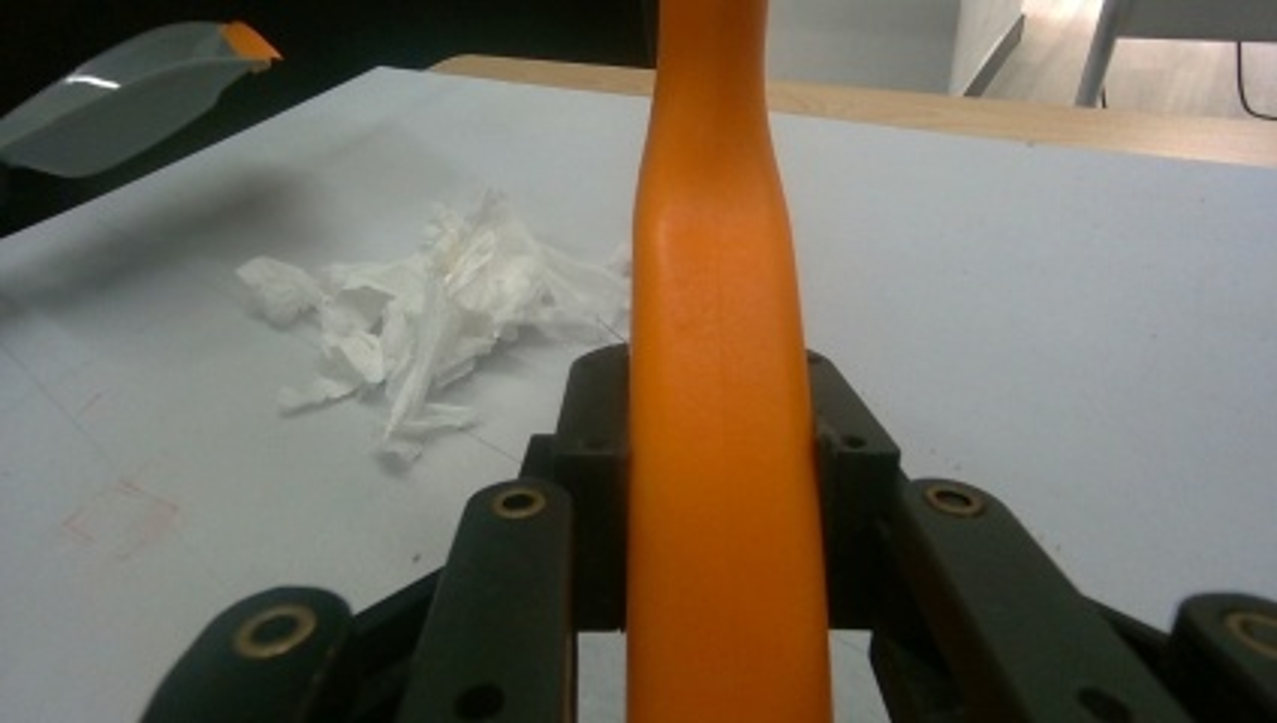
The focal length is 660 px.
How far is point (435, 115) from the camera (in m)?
0.527
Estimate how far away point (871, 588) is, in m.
0.079
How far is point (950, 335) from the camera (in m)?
0.252
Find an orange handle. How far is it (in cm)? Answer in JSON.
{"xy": [730, 625], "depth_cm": 6.9}
